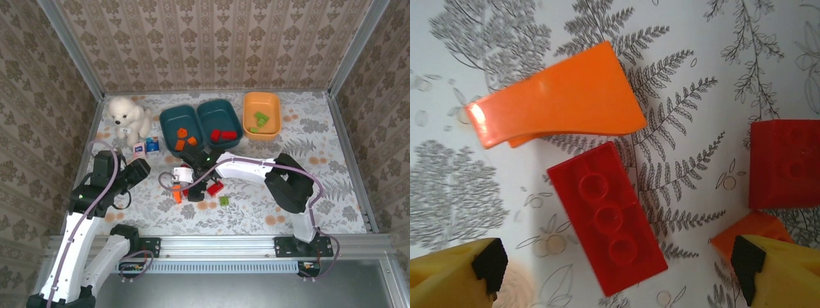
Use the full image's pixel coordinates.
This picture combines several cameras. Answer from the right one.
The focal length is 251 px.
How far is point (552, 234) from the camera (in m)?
0.132
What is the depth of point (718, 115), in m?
0.135
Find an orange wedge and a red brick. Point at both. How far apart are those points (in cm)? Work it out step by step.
Orange wedge: at (560, 103), depth: about 9.9 cm
Red brick: at (607, 218), depth: about 11.1 cm
Difference in the image plane: about 5.2 cm
Depth difference = 11.1 - 9.9 = 1.2 cm
Total distance = sqrt(difference in the image plane^2 + depth difference^2) = sqrt(5.2^2 + 1.2^2) = 5.3 cm
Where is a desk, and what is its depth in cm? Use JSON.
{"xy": [718, 78], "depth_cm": 13.4}
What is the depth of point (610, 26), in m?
0.130
